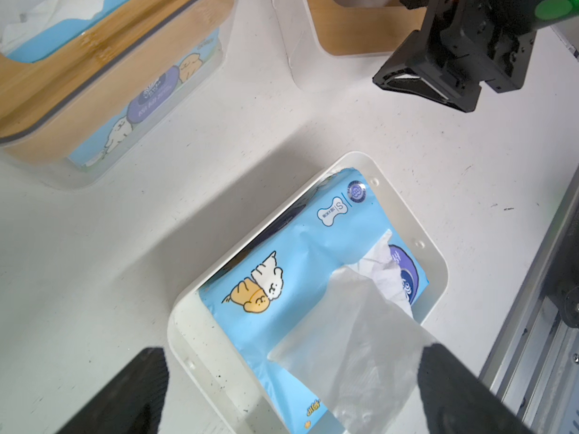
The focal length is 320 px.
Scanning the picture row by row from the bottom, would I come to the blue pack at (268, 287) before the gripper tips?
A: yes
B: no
B
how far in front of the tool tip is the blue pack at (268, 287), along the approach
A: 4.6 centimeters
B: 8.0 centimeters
B
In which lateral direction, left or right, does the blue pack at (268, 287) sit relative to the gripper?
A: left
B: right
A
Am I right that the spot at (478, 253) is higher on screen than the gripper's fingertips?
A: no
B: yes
B
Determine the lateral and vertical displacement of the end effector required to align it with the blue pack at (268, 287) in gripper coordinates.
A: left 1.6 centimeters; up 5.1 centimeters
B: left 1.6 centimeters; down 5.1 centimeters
B
